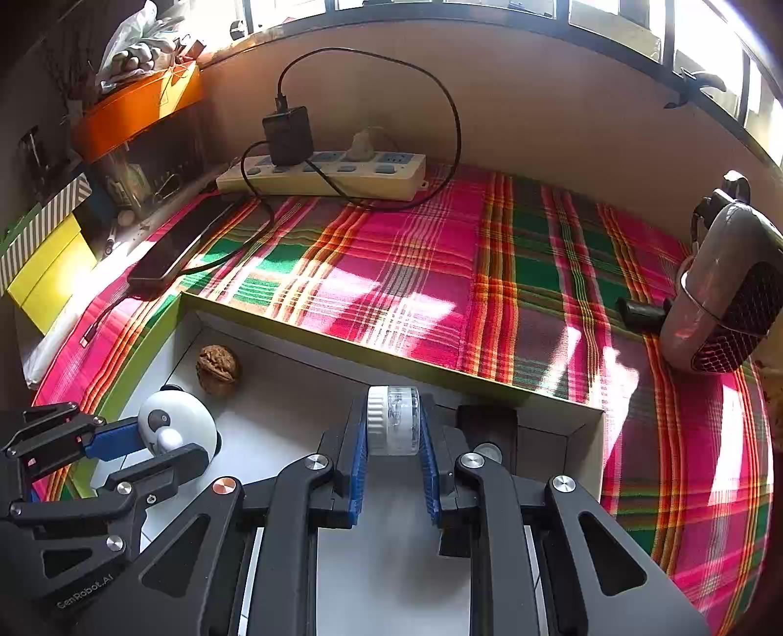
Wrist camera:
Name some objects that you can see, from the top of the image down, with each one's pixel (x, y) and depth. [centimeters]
- black power adapter: [287, 131]; 26.6 cm
- white power strip: [388, 175]; 26.1 cm
- black smartphone: [155, 272]; 21.2 cm

